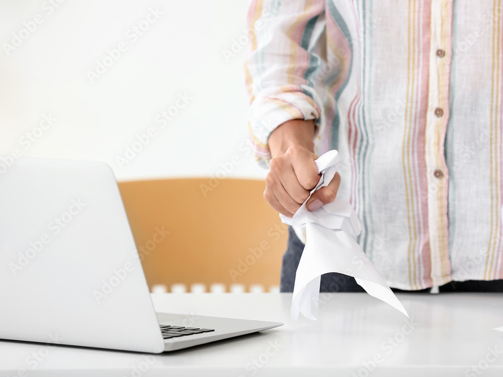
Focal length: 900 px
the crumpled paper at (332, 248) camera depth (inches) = 38.0
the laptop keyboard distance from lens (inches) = 36.0
